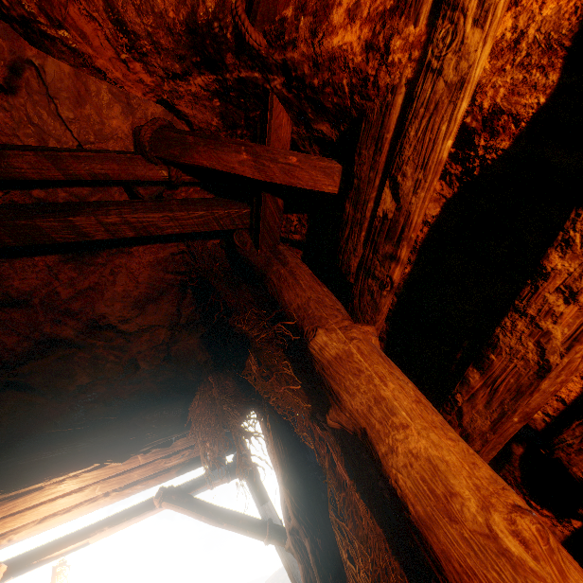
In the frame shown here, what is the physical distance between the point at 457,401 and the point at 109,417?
3.47 m

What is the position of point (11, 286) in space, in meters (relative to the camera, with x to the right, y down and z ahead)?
(-2.00, -0.04, 2.19)

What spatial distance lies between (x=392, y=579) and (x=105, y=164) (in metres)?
2.49

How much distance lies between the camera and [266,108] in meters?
1.76

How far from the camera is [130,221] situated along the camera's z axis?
1966mm

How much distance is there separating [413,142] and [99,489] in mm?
5664

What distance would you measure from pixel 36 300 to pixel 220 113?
195 centimetres

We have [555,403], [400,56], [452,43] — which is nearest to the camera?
[452,43]

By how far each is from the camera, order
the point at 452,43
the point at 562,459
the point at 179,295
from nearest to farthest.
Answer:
1. the point at 562,459
2. the point at 452,43
3. the point at 179,295

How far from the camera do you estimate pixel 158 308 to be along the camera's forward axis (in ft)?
9.08

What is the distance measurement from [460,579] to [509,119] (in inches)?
58.9

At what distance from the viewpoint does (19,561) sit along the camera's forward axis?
4097 millimetres

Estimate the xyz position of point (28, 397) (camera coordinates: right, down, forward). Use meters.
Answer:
(-2.31, 0.94, 2.70)

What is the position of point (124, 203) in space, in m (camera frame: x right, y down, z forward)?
(-1.13, -0.60, 2.07)

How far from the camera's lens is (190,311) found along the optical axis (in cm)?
297

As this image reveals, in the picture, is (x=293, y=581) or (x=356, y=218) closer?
(x=356, y=218)

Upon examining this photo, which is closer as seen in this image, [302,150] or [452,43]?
[452,43]

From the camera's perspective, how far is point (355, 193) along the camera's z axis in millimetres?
1585

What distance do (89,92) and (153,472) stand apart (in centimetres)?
505

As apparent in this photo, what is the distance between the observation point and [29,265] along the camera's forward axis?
219 centimetres

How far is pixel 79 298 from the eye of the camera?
2.45m

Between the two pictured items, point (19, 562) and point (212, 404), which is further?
point (19, 562)

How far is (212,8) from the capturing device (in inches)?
58.1
